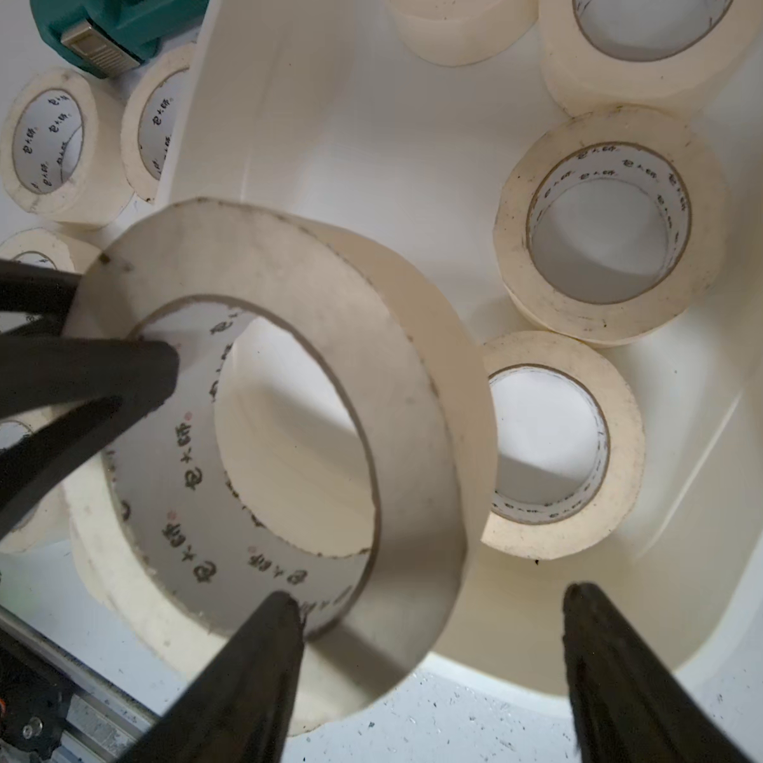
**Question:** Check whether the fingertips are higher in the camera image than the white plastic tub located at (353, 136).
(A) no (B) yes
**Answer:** (A)

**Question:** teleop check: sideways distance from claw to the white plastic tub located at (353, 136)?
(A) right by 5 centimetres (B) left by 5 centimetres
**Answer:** (B)

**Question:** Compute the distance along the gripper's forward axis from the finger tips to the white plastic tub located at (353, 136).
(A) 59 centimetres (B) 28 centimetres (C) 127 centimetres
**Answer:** (B)

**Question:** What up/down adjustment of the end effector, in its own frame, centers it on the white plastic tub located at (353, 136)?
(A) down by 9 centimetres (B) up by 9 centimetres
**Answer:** (B)

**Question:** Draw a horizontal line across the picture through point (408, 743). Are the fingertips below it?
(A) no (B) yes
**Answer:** (A)

